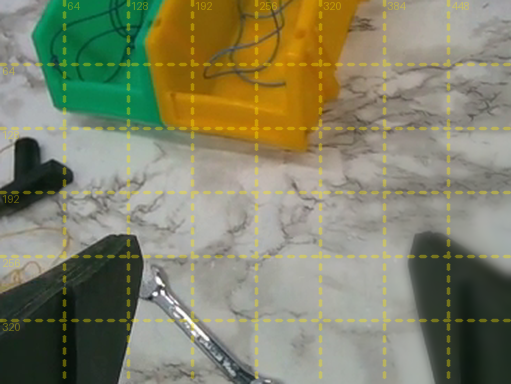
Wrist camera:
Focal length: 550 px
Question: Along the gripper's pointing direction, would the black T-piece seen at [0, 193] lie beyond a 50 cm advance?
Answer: Nope.

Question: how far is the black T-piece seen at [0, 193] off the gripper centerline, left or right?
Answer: 24.4 cm to the left.

